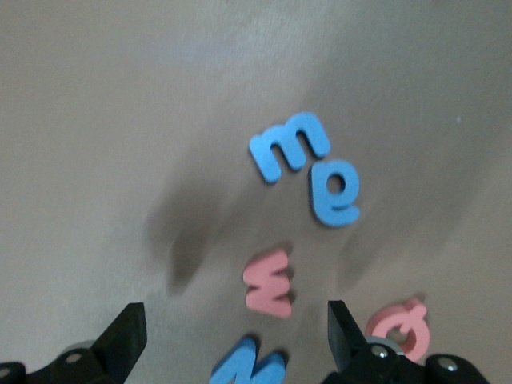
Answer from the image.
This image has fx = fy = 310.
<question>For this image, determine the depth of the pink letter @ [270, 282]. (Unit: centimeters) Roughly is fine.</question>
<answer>I'd estimate 17 cm.</answer>
